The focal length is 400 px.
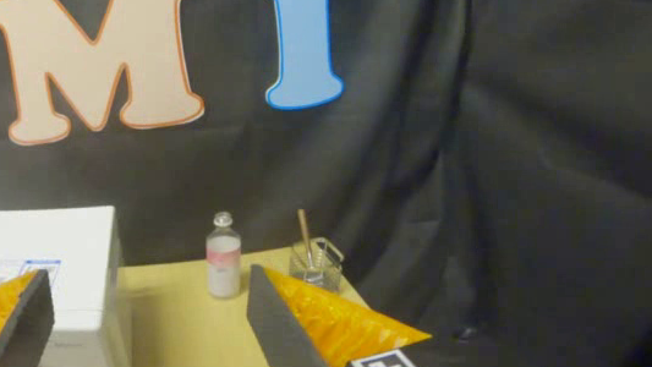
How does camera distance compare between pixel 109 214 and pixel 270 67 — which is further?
pixel 270 67

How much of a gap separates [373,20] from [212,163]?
1.464 ft

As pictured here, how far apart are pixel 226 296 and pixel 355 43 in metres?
0.581

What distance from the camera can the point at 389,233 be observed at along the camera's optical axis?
3.267 ft

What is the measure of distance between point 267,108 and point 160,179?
24.6 centimetres

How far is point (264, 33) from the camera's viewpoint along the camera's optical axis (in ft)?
2.082

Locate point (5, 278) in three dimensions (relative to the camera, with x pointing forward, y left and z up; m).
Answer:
(0.303, 0.313, -0.135)

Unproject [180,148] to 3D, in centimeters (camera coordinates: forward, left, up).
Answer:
(66.5, 25.9, 6.9)

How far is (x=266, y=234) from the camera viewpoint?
827 millimetres

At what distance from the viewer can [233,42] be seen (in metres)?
0.617

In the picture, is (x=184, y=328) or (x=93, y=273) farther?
(x=184, y=328)

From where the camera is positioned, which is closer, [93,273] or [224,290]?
[93,273]

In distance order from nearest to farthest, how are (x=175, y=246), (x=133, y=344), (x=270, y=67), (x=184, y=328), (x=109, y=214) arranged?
(x=109, y=214)
(x=133, y=344)
(x=184, y=328)
(x=270, y=67)
(x=175, y=246)

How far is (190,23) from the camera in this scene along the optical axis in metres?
0.570

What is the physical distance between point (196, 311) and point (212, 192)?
0.258 m

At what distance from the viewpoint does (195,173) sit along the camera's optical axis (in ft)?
2.293

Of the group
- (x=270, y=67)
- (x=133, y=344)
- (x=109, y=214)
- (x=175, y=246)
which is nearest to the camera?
(x=109, y=214)

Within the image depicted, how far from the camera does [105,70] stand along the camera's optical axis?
543mm

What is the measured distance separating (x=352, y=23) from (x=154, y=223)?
58.1 centimetres

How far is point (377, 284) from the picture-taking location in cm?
105.9

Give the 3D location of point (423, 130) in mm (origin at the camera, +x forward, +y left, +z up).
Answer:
(891, -233, 123)

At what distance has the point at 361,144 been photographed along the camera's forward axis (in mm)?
817

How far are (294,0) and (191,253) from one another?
59.6 centimetres
